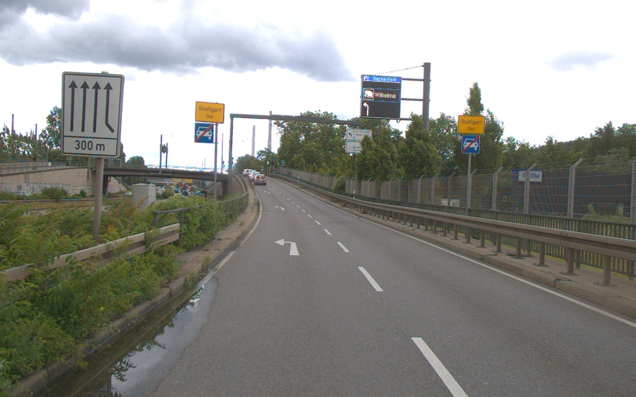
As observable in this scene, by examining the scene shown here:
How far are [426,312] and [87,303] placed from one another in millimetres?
4322

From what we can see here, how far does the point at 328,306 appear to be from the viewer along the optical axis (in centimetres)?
819

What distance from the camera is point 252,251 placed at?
15344mm

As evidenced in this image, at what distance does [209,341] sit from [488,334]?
3189mm

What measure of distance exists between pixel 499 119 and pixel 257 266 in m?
13.6

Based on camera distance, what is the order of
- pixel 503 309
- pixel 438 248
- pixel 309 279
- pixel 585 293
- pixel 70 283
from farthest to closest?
pixel 438 248 > pixel 309 279 > pixel 585 293 > pixel 503 309 > pixel 70 283

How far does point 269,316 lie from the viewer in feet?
24.2

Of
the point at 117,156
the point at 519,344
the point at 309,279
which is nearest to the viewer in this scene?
the point at 519,344

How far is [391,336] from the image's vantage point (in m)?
6.40

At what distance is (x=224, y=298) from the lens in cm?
862

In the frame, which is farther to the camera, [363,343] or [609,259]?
[609,259]

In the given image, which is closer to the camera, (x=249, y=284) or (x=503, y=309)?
(x=503, y=309)

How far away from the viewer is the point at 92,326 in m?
5.80

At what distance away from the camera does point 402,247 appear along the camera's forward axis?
17126mm

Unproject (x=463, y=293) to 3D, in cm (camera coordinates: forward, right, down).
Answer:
(937, 238, 148)

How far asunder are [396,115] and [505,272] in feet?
74.4

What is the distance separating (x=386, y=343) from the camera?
6.11 m

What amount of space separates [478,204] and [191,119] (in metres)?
11.4

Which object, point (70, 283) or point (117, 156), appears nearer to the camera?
point (70, 283)

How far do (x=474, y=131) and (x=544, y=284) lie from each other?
9705mm

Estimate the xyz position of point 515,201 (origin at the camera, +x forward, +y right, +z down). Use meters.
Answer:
(16.46, 5.68, 0.07)

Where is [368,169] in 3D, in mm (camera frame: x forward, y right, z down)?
(45179, 3951, -2209)

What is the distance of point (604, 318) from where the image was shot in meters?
7.72
